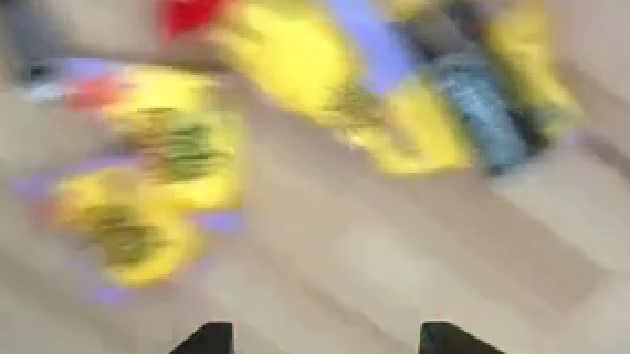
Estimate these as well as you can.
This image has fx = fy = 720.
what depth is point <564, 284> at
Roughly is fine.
approx. 0.32 meters

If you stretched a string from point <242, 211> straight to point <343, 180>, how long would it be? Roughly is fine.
approx. 0.05 meters

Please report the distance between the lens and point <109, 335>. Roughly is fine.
approx. 0.39 meters

